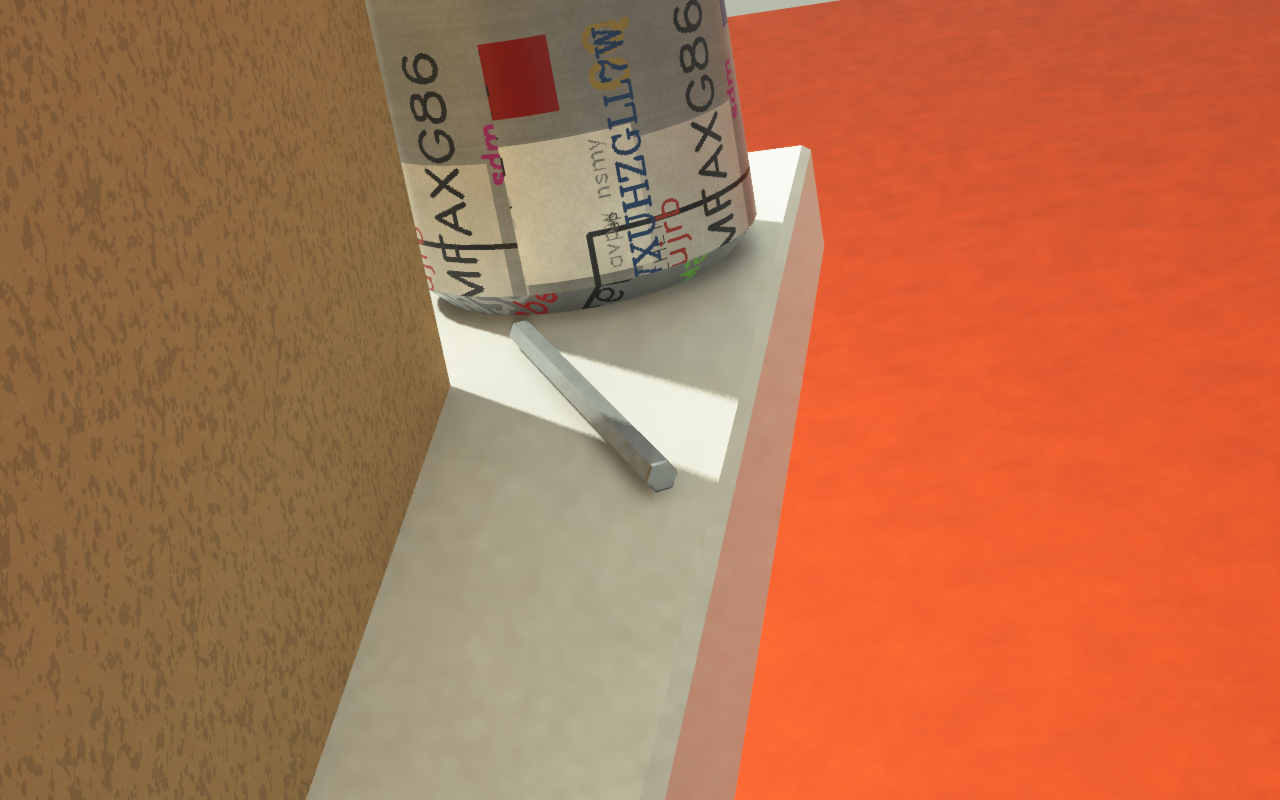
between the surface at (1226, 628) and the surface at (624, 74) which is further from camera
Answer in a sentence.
The surface at (1226, 628), it's more distant.
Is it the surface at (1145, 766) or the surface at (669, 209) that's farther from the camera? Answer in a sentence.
The surface at (1145, 766) is further away.
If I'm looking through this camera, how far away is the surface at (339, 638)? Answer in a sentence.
It's 22.2 cm away.
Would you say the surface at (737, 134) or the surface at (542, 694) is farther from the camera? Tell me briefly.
Looks like the surface at (737, 134).
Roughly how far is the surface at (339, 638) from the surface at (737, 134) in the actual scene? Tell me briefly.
17.2 cm or so.
